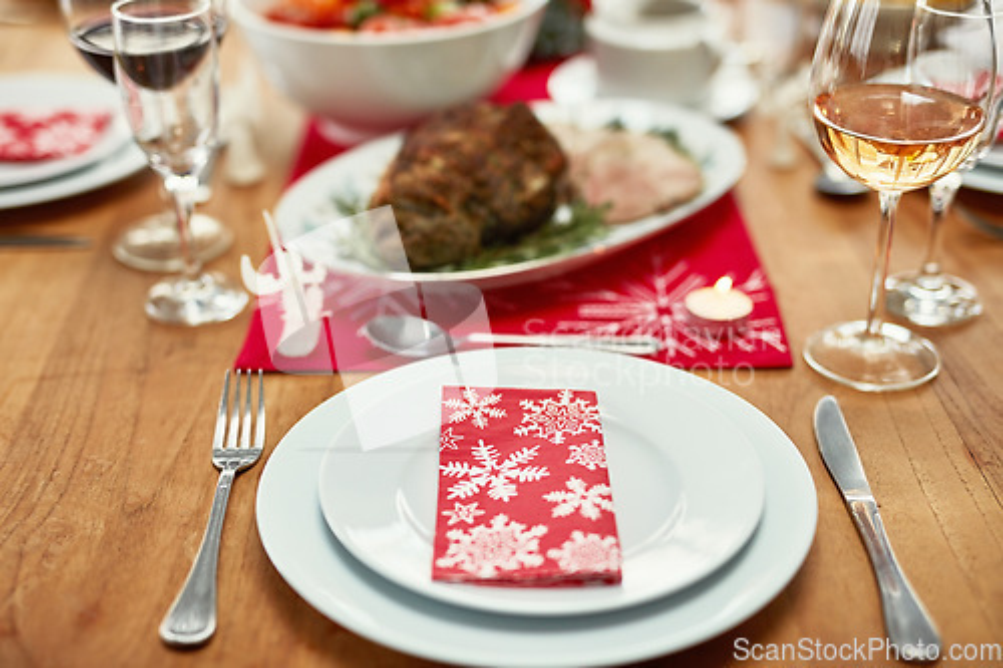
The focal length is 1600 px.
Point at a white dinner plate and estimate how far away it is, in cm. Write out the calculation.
Location: (534, 634)
Edge pixels: (261, 538), (811, 534)
Size in pixels = sqrt((811 - 261)^2 + (538 - 534)^2) = 550 px
Real size ≈ 26.1 cm
Distance = focal length * real size / size in pixels = 1600 * 26.1 / 550 = 75.9 cm
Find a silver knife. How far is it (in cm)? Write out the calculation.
Location: (875, 538)
Edge pixels: (819, 402), (923, 660)
Size in pixels = sqrt((923 - 819)^2 + (660 - 402)^2) = 278 px
Real size ≈ 14.1 cm
Distance = focal length * real size / size in pixels = 1600 * 14.1 / 278 = 81.2 cm
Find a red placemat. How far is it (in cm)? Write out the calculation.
Location: (540, 303)
Edge pixels: (255, 311), (769, 283)
Size in pixels = sqrt((769 - 255)^2 + (311 - 283)^2) = 515 px
Real size ≈ 34.0 cm
Distance = focal length * real size / size in pixels = 1600 * 34.0 / 515 = 105.6 cm
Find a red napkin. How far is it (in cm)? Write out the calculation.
Location: (524, 490)
Edge pixels: (496, 388), (550, 584)
Size in pixels = sqrt((550 - 496)^2 + (584 - 388)^2) = 203 px
Real size ≈ 10.4 cm
Distance = focal length * real size / size in pixels = 1600 * 10.4 / 203 = 82.0 cm
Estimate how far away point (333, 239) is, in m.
1.069
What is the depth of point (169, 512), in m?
0.861
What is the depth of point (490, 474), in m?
0.830
